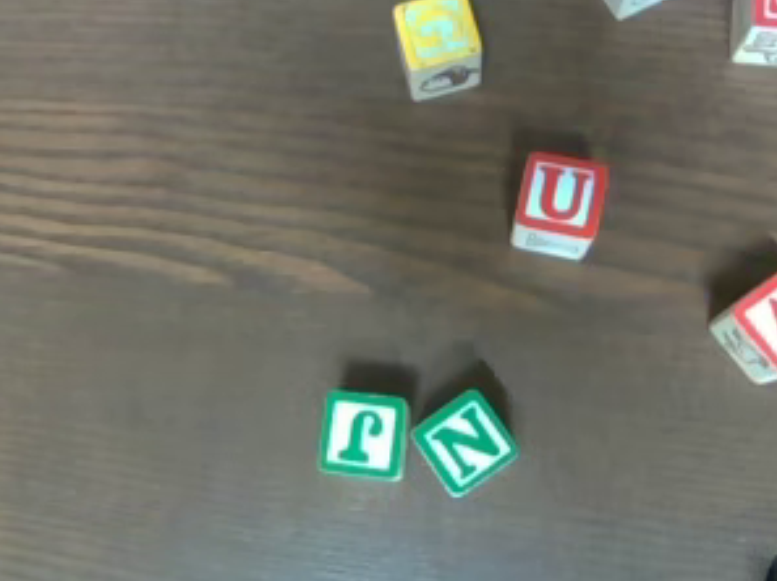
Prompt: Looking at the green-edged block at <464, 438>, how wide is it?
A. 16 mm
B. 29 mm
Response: B.

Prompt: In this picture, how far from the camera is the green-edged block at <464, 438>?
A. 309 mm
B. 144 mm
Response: A.

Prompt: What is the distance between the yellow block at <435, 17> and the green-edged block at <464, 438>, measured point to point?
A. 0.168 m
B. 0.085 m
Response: A.

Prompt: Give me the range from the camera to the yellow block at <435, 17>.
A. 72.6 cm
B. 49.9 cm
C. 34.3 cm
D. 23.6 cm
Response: C.

